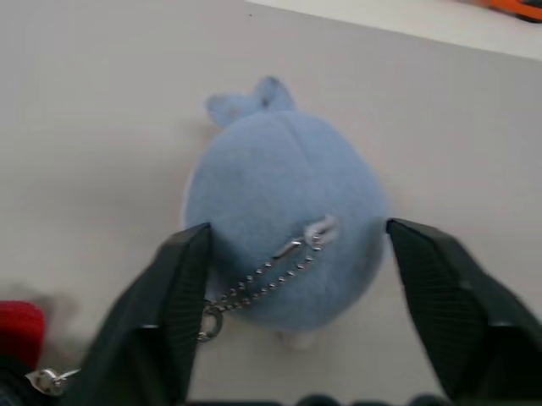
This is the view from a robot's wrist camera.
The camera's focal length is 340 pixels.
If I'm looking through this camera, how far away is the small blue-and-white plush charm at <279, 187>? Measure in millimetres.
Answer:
Measured from the camera, the small blue-and-white plush charm at <279, 187> is 95 millimeters away.
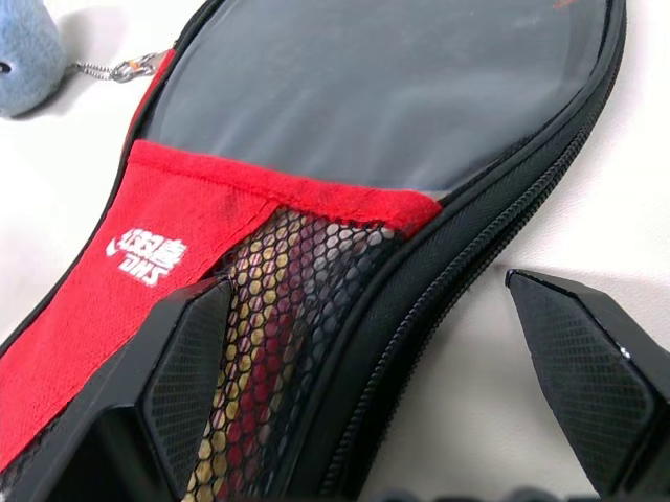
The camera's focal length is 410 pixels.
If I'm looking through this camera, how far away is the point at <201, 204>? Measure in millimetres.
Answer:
Measured from the camera, the point at <201, 204> is 131 millimeters away.
